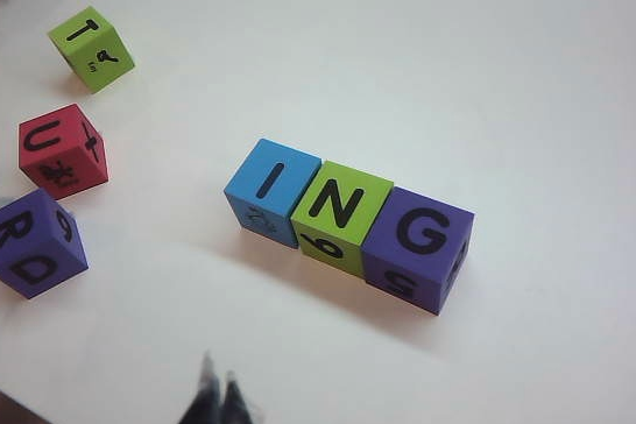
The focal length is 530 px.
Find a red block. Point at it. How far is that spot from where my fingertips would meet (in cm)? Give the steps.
Where the fingertips would meet: pixel (220, 390), depth: about 9.6 cm
Red block: pixel (62, 152), depth: about 41.9 cm
Ahead = object depth - fingertip depth = 41.9 - 9.6 = 32.3 cm
Right of the fingertips: about -15.5 cm
Down from the fingertips: about -6.3 cm
Distance = sqrt(ahead^2 + right^2 + down^2) = sqrt(32.3^2 + (-15.5)^2 + (-6.3)^2) = 36.4 cm
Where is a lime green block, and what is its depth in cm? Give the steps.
Pixel: (337, 210)
Opposite edges: (322, 260), (353, 168)
Size in the image = sqrt((353 - 322)^2 + (260 - 168)^2) = 97 px
Physical size: about 6.6 cm
Distance = focal length * physical size / size in the image = 530 * 6.6 / 97 = 36.1 cm
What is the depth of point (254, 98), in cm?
47.7
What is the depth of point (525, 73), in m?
0.43
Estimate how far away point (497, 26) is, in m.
0.46
